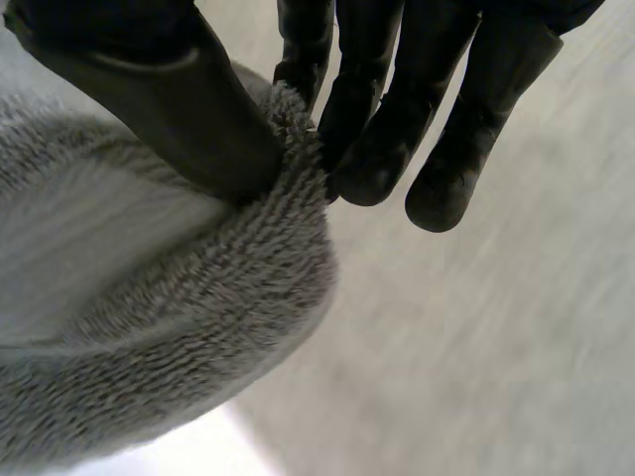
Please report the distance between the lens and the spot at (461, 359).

19.6 inches

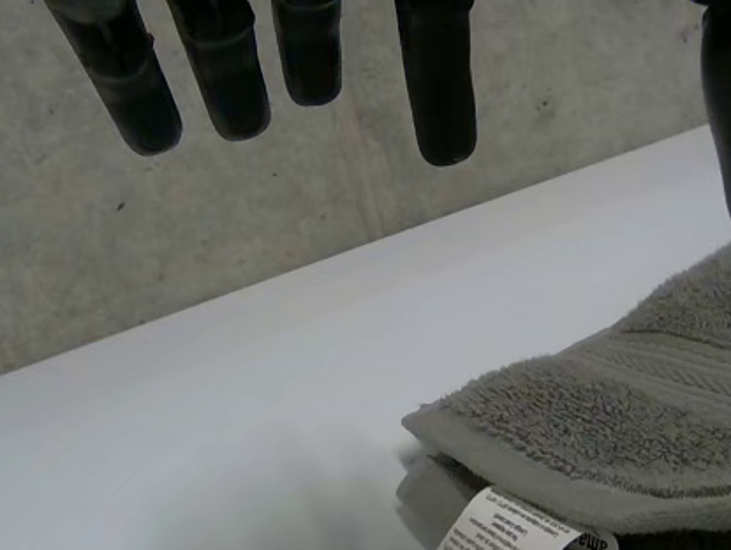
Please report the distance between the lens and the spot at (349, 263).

24.7 inches

